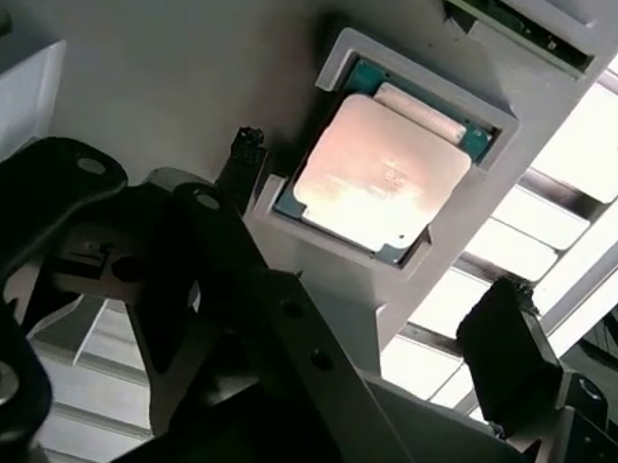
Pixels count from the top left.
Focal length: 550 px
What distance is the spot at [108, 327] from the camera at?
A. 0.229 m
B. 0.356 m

A.

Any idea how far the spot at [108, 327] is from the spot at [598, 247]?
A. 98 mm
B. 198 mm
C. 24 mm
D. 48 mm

B.

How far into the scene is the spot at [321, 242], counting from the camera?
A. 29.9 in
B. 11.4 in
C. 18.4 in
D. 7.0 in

D.

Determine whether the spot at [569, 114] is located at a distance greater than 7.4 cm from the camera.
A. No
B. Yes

B.

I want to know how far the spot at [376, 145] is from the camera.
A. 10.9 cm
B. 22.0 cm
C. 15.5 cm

C.

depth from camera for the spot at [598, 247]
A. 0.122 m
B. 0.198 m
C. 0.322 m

B.

